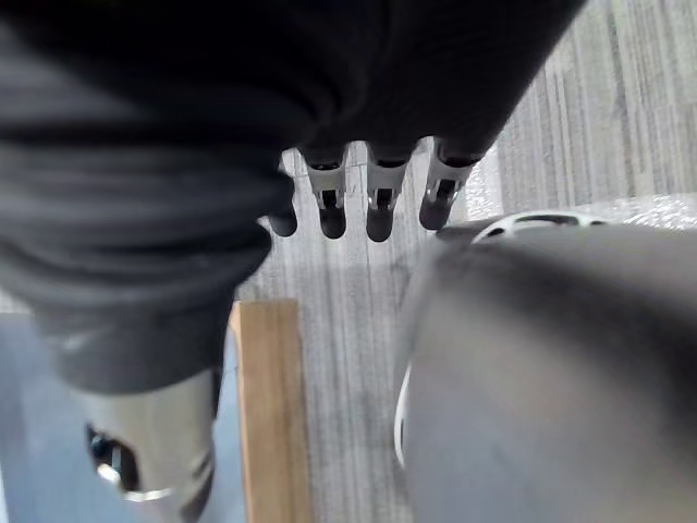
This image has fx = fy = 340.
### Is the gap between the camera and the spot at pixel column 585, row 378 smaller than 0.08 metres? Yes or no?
No.

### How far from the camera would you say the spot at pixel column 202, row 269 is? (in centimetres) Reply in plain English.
Looking through the camera, the spot at pixel column 202, row 269 is about 6.5 centimetres away.

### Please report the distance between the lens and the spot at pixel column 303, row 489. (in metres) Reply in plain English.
Seen from the camera, the spot at pixel column 303, row 489 lies at a depth of 0.753 metres.

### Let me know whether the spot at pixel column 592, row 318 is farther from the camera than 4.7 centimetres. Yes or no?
Yes.

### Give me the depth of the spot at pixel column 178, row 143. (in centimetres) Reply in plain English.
From the viewpoint of this photo, the spot at pixel column 178, row 143 is 5.2 centimetres away.

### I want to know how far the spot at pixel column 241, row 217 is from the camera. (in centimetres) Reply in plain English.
The camera is separated from the spot at pixel column 241, row 217 by 6.6 centimetres.

